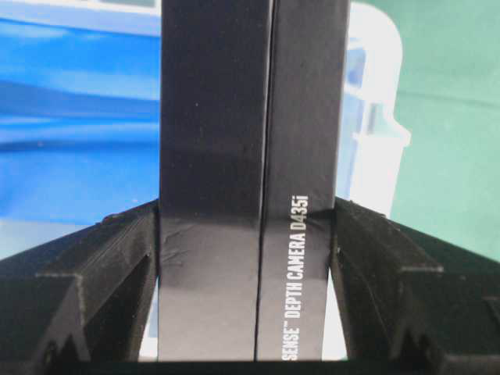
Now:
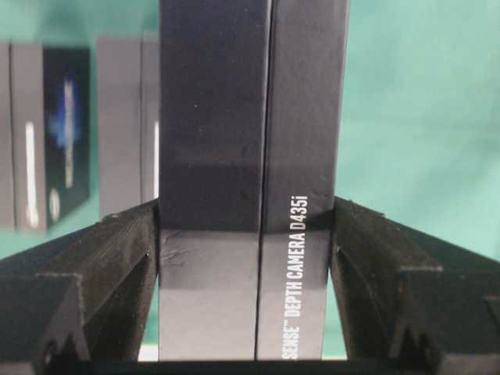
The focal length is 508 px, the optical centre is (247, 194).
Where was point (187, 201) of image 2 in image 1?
moved
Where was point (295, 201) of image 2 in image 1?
moved
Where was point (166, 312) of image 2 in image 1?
moved
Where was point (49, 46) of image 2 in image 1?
hidden
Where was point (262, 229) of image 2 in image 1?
moved
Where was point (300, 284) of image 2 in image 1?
moved
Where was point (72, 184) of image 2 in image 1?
out of view
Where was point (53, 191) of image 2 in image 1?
out of view
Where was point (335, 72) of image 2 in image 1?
moved
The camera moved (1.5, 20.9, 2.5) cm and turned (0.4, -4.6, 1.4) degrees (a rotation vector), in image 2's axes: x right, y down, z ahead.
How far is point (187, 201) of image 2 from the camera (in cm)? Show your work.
Same point in image 1: it moved, so can't triangulate
Estimated depth ≈ 13.5 cm
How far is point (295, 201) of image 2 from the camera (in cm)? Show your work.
Same point in image 1: it moved, so can't triangulate
Estimated depth ≈ 13.5 cm
